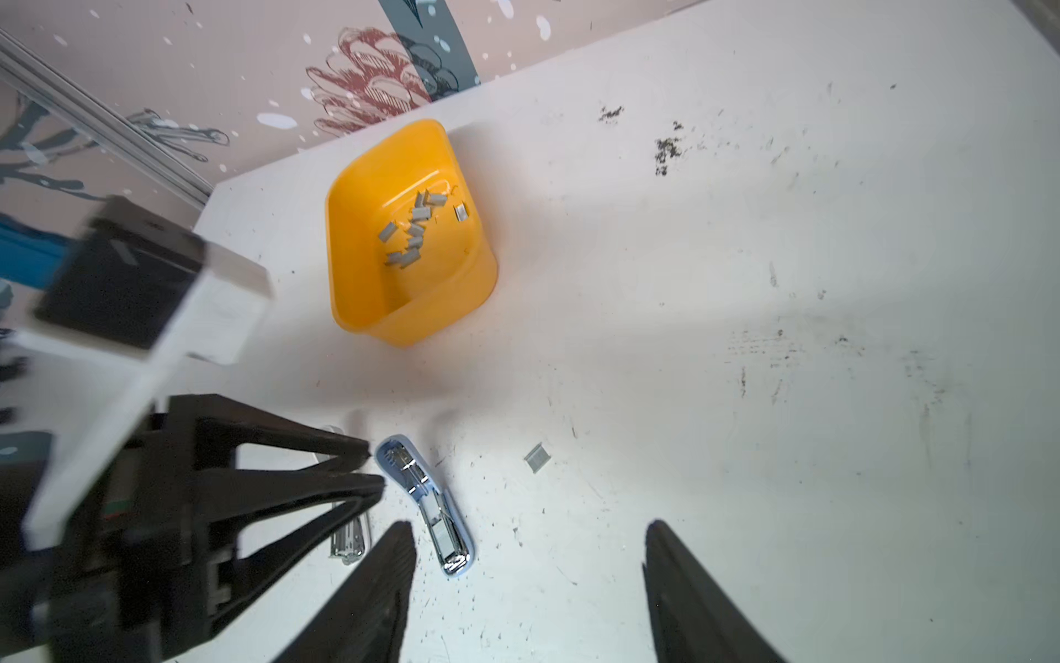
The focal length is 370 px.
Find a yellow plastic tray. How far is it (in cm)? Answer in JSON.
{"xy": [392, 175], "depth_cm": 47.2}
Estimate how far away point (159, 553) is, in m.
0.115
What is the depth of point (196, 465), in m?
0.159
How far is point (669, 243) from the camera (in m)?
0.331
